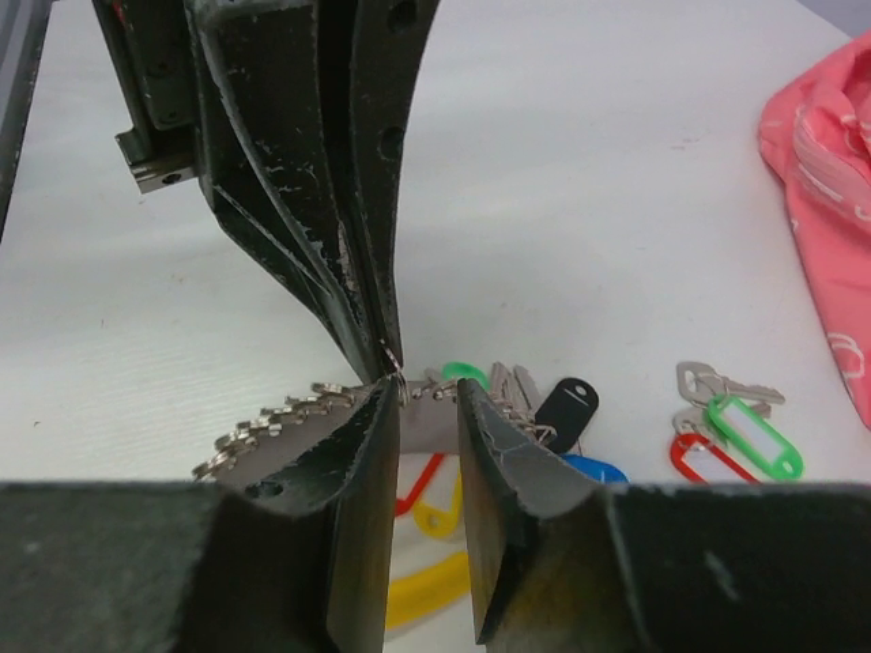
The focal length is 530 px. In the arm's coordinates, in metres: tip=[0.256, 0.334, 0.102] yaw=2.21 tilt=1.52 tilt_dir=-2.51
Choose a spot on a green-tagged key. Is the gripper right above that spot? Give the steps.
Green-tagged key: at (742, 427)
Going straight down, the gripper lands at: (417, 500)
Gap right in the image ≈ 0.153 m
Gap up in the image ≈ 0.033 m
Image right, in the arm's axes = (cos(yaw), sin(yaw)) = (cos(2.21), sin(2.21)) = (-0.597, 0.803)
Image up, in the arm's axes = (-sin(yaw), cos(yaw)) = (-0.803, -0.597)
Move = gap right × image right + gap up × image up = 0.153 × (-0.597, 0.803) + 0.033 × (-0.803, -0.597) = (-0.118, 0.103) m
Target = tip + move = (0.256, 0.334) + (-0.118, 0.103) = (0.138, 0.437) m
Length of the move = √((-0.118)² + 0.103²) = 0.157 m
Lined up (within 0.02 m)? 0.157 ≥ 0.02, so no
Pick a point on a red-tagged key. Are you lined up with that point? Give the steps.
Red-tagged key: at (700, 461)
Going straight down, the gripper lands at: (417, 500)
Gap right in the image ≈ 0.129 m
Gap up in the image ≈ 0.018 m
Image right, in the arm's axes = (cos(yaw), sin(yaw)) = (cos(2.21), sin(2.21)) = (-0.597, 0.803)
Image up, in the arm's axes = (-sin(yaw), cos(yaw)) = (-0.803, -0.597)
Move = gap right × image right + gap up × image up = 0.129 × (-0.597, 0.803) + 0.018 × (-0.803, -0.597) = (-0.091, 0.093) m
Target = tip + move = (0.256, 0.334) + (-0.091, 0.093) = (0.165, 0.427) m
Length of the move = √((-0.091)² + 0.093²) = 0.130 m
Lined up (within 0.02 m)? 0.130 ≥ 0.02, so no
